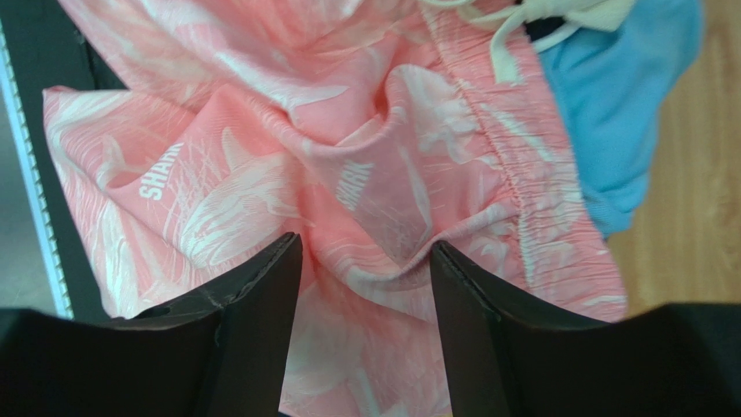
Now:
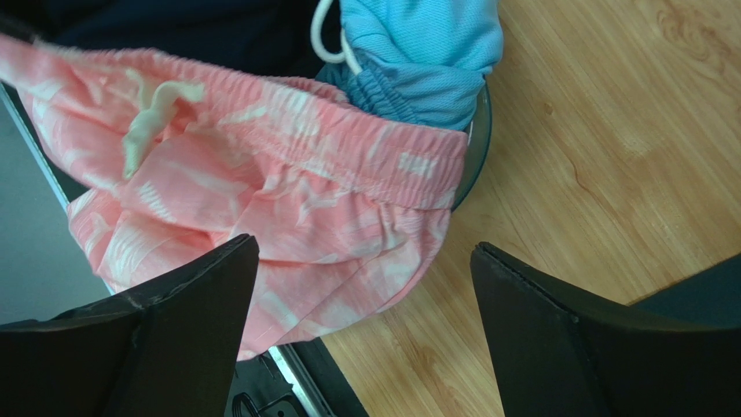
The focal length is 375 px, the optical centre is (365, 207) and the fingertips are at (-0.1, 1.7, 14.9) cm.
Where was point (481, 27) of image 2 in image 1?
[642, 171]
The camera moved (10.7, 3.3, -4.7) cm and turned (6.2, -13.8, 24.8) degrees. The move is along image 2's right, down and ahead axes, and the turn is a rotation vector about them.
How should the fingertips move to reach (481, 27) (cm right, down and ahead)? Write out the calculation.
Same point in image 1: (642, 171)
Lens distortion: small
Without the rotation = (642, 171) rotated by (-6.2, 13.8, -24.8) degrees = (757, 49)
Disparity in x = 757 - 481 = 276 px
Pixels from centre = 757 - 365 = 392 px
Depth = (focal length * move right - pixels from centre * move ahead) / disparity = (375 * 10.7 - 392 * (-4.7)) / 276 = (4012.5 - (-1842.4)) / 276 = 5854.9 / 276 = 21.2 cm
Right of the camera = (x - centre x) * depth / focal length = (481 - 365) * 21.2 / 375 = 6.6 cm
Down from the camera = (y - centre y) * depth / focal length = (27 - 207) * 21.2 / 375 = -10.2 cm
Offset = (right, down, depth) - fingertips = (6.6, -10.2, 21.2) - (-0.1, 1.7, 14.9) = (6.7, -11.9, 6.3) cm
Is that point where the fingertips would close? no
